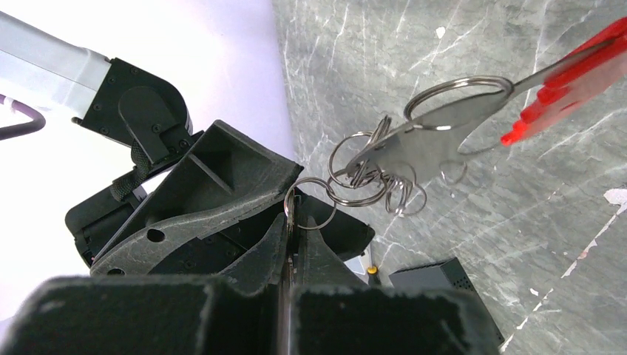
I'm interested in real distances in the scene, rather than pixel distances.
How far would I have to move to get from the spot at (384, 285) to the spot at (265, 67) in a straight line?
Answer:
Measured point to point, the spot at (384, 285) and the spot at (265, 67) are 53.2 centimeters apart.
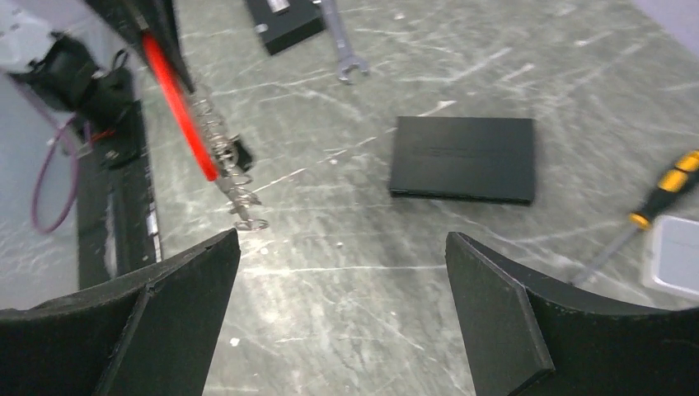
How far would I have to move to get from the spot at (90, 245) to the spot at (241, 361) in a straight line?
Answer:
Measured point to point, the spot at (90, 245) and the spot at (241, 361) are 28.3 centimeters apart.
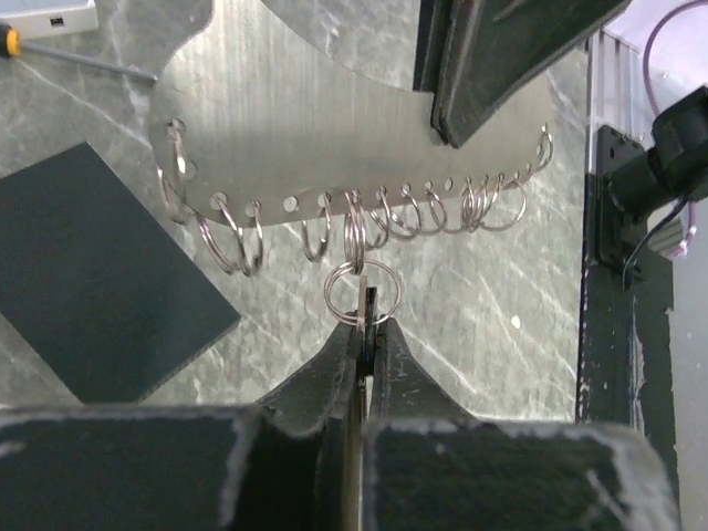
How far would I have to move to get from the spot at (522, 29) to the spot at (404, 127) in a straight line?
Answer:
Measured point to point, the spot at (522, 29) and the spot at (404, 127) are 4.8 centimeters apart.
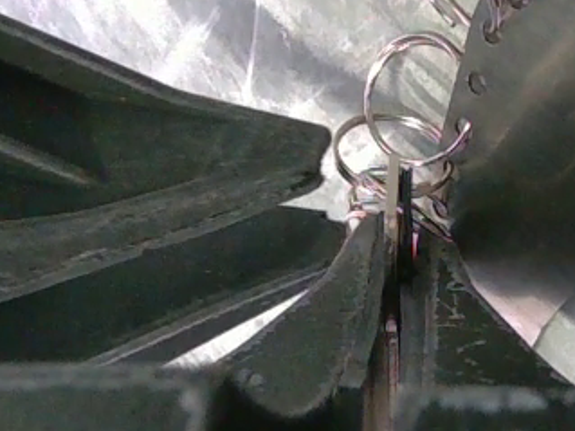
How far would I have to move to get from the spot at (145, 4) to the spot at (339, 410) in a straight line?
Answer:
Measured point to point, the spot at (145, 4) and the spot at (339, 410) are 19.8 centimeters apart.
